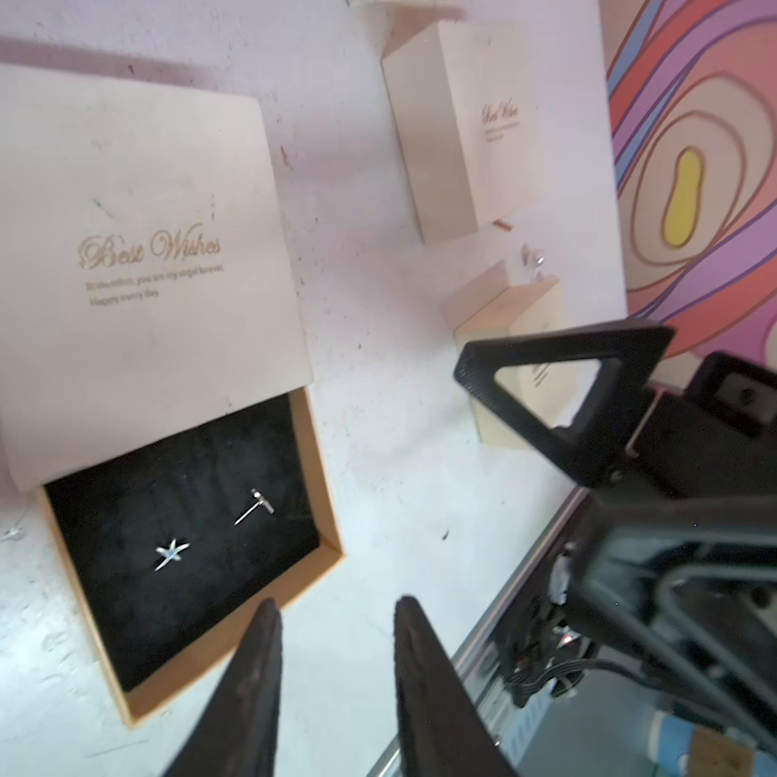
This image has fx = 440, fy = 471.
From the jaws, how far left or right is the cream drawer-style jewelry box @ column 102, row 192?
0.060 meters to the left
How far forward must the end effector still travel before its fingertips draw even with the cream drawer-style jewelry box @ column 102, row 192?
Roughly 0.060 meters
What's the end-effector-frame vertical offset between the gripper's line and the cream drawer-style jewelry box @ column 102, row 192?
0.078 meters up
